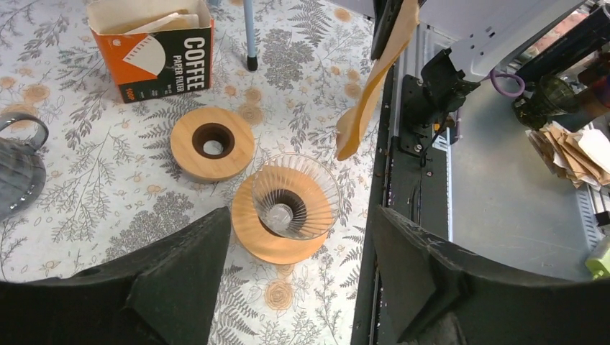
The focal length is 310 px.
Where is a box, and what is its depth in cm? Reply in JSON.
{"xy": [157, 61], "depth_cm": 42.0}
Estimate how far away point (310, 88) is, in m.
0.587
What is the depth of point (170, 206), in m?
0.426
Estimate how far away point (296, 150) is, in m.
0.523
